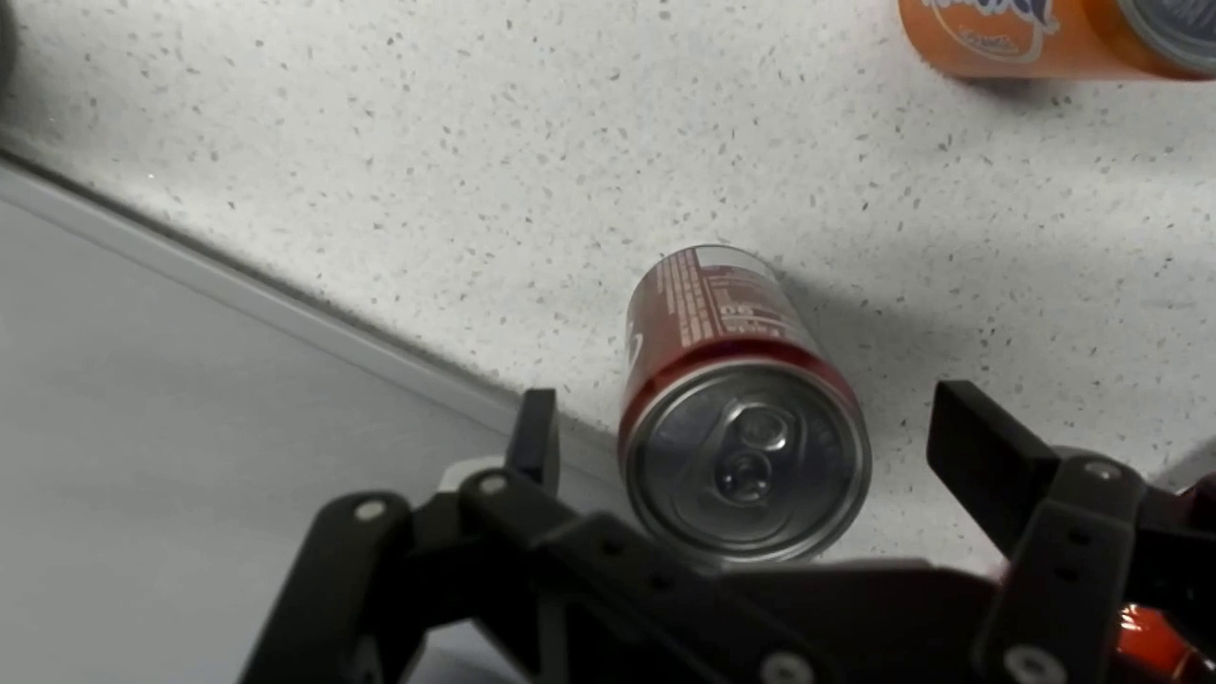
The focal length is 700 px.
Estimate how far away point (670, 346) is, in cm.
15.3
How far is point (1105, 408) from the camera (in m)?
0.252
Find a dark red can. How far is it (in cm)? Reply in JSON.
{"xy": [731, 351], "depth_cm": 14.0}
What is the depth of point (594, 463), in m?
0.266
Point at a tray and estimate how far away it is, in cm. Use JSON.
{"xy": [189, 379], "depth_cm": 26.2}
